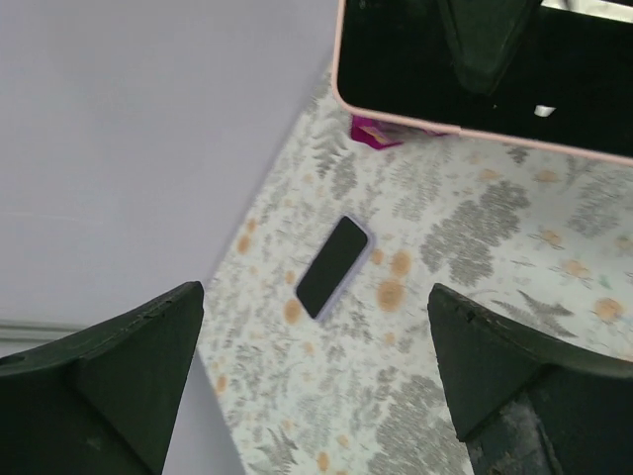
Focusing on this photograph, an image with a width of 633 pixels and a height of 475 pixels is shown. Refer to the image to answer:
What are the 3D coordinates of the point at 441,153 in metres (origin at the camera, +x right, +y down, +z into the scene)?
(0.150, -0.106, 0.467)

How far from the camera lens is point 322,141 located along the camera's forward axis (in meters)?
0.64

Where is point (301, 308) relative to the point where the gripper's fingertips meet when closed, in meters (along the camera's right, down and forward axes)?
(-0.024, 0.083, 0.439)

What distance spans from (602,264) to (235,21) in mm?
557

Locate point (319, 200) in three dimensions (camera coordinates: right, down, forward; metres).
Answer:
(0.003, -0.064, 0.610)

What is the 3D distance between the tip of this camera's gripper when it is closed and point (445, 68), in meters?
0.10

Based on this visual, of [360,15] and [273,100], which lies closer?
[360,15]

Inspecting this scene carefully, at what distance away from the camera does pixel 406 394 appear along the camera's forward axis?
433 mm

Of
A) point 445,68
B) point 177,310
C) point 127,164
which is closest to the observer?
point 177,310

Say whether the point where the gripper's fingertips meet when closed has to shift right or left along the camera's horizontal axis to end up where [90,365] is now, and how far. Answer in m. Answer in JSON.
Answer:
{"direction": "left", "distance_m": 0.043}

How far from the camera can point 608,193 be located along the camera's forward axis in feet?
1.10

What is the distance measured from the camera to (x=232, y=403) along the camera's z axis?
0.66 metres

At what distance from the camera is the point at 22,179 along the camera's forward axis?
1.753 feet

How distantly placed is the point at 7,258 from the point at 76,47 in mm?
333

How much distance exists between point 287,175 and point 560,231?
1.462 feet

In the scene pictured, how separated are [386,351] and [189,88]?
475 mm

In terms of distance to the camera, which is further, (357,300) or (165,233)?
(165,233)

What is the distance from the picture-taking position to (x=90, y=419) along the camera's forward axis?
0.08 m

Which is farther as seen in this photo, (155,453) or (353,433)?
(353,433)

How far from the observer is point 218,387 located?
0.70m

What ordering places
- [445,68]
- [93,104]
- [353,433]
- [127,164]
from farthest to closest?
1. [127,164]
2. [93,104]
3. [353,433]
4. [445,68]

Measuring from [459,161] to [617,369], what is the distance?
1.350 ft

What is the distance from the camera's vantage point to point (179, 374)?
0.12 metres

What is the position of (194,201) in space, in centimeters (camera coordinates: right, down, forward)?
(-22.2, -7.1, 69.2)

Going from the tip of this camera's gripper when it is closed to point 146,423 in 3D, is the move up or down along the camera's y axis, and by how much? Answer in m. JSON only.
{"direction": "down", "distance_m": 0.029}

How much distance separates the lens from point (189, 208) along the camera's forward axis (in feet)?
2.27
